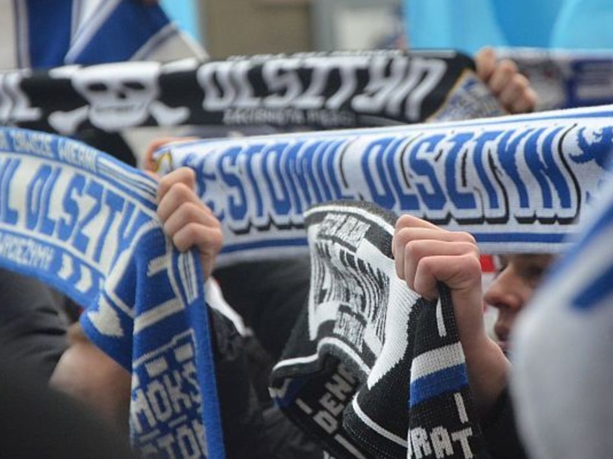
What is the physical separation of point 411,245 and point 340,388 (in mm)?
356

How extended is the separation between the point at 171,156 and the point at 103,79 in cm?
53

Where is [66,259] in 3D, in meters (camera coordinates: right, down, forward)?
(-0.36, 0.05, 2.05)

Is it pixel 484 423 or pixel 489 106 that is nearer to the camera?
pixel 484 423

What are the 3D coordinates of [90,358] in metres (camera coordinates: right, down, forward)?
(-0.31, 0.19, 1.98)

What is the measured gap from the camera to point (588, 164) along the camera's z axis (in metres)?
1.72

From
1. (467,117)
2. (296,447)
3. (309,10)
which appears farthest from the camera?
(309,10)

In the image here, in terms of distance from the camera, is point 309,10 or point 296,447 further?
point 309,10

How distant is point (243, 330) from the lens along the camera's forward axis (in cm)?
218

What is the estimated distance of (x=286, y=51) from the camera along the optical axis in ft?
51.3

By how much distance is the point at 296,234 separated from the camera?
226 cm

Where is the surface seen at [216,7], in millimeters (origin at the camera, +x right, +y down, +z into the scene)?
(-1043, -2580, 15621)

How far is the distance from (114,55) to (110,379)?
4.64ft

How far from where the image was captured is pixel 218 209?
7.61 feet

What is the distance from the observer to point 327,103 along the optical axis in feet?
8.74

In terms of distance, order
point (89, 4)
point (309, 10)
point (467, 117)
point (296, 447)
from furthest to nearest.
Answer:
point (309, 10) > point (89, 4) > point (467, 117) > point (296, 447)

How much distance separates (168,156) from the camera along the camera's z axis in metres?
2.34

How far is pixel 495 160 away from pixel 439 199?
0.14m

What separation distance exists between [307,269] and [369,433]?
102cm

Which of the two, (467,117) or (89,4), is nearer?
(467,117)

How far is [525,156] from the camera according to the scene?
180 cm

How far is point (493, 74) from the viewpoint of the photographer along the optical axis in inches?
101

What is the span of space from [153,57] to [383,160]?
1328 mm
